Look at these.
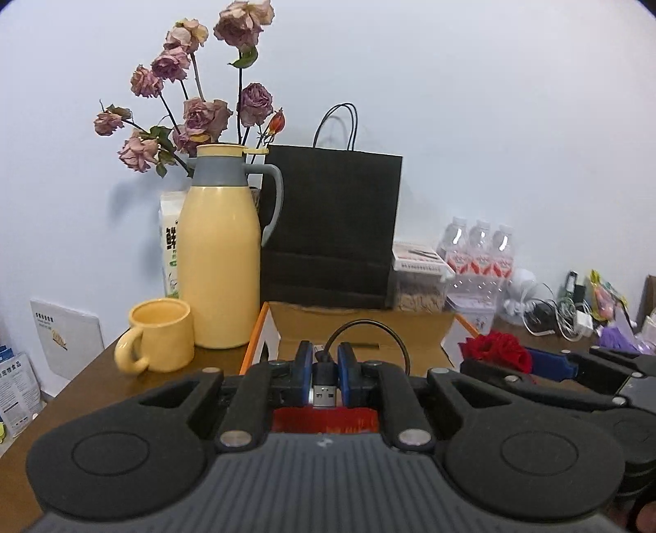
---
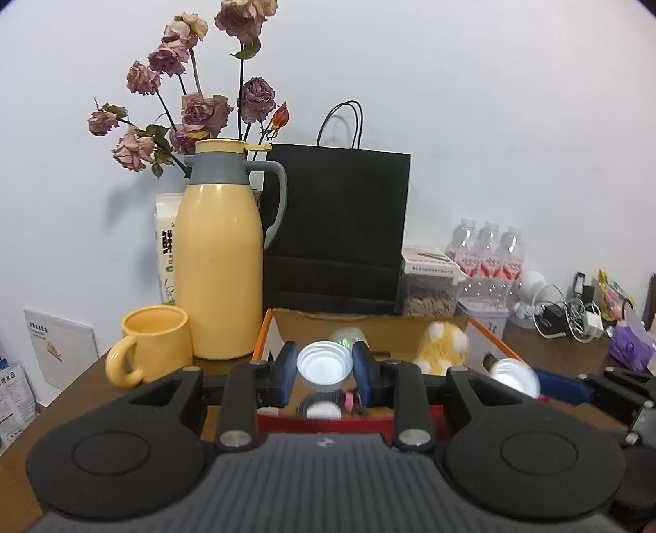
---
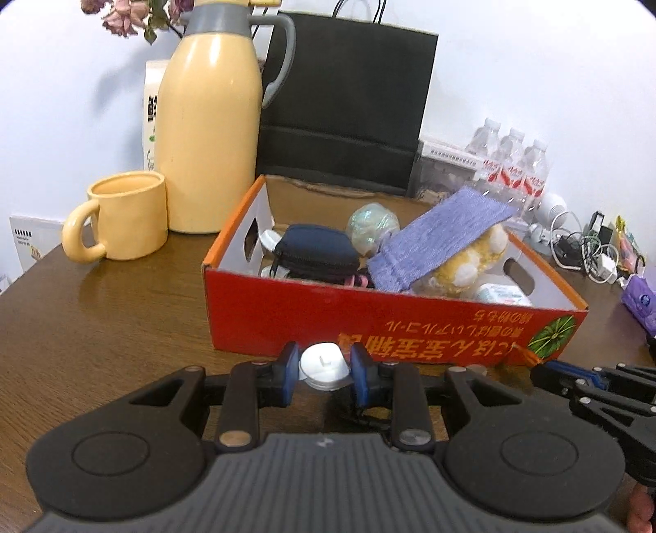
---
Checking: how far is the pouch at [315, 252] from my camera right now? about 24.1 cm
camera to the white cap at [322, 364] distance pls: about 13.4 cm
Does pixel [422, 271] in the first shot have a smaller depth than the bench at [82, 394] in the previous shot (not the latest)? no
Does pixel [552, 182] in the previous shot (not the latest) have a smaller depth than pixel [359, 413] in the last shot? no
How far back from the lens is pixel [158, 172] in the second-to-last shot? about 43.8 cm
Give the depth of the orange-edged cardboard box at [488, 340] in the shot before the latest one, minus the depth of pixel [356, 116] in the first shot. -18.7 cm
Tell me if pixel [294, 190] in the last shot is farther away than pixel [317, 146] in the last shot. no
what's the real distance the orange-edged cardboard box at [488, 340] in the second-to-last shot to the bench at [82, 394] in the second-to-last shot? about 56.6 cm
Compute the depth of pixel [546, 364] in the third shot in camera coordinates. about 18.1 cm
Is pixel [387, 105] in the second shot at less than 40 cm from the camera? no
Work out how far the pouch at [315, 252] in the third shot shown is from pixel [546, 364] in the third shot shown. about 20.4 cm
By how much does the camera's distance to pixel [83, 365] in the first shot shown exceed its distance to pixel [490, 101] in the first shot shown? about 24.7 cm
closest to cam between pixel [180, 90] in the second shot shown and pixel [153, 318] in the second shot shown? pixel [153, 318] in the second shot shown
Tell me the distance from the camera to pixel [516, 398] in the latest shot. about 7.4 cm
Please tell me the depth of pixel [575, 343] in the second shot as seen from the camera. about 50.7 cm
